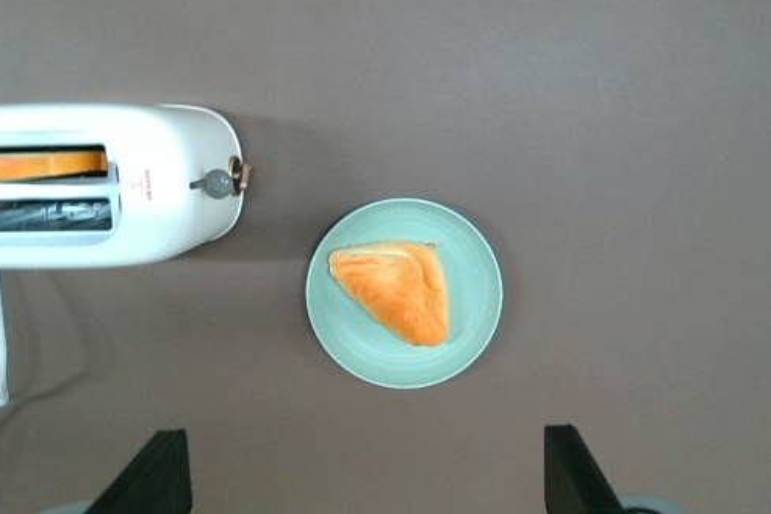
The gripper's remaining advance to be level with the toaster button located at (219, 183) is 33.9 centimetres.
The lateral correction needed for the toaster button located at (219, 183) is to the left.
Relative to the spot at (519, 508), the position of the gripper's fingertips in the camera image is higher.
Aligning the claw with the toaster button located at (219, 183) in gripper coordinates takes 14.6 centimetres left and 3.6 centimetres up.
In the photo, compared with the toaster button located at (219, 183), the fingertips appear lower.
